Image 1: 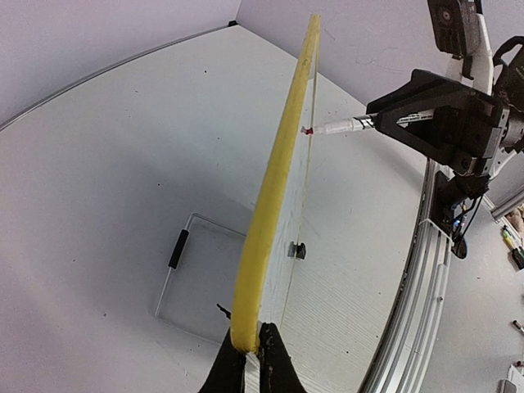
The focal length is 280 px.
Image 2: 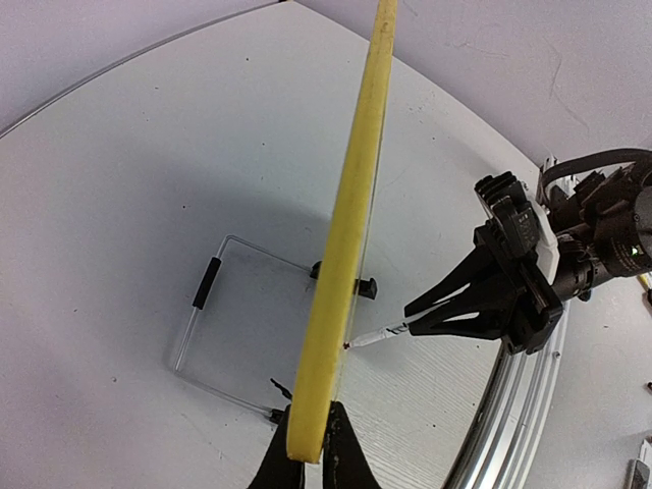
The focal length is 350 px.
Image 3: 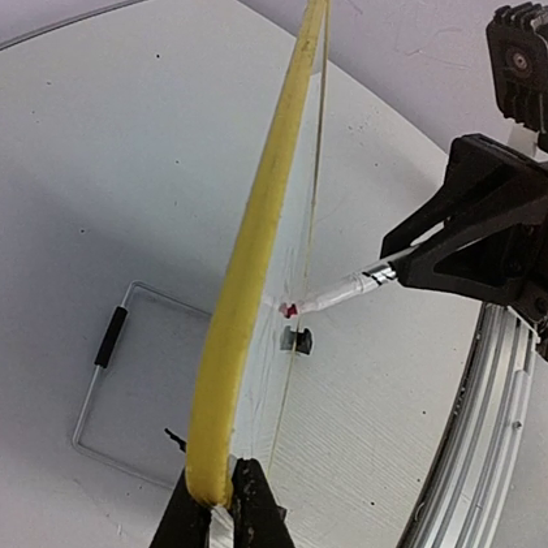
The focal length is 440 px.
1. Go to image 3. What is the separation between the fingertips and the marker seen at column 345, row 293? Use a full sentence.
The gap from the gripper tips to the marker seen at column 345, row 293 is around 4.0 in.
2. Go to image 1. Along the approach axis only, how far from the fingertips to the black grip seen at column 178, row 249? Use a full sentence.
The approach depth from the fingertips to the black grip seen at column 178, row 249 is about 8.7 in.
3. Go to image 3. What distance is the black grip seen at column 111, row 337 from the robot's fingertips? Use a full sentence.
The Euclidean distance from the gripper fingertips to the black grip seen at column 111, row 337 is 10.8 in.
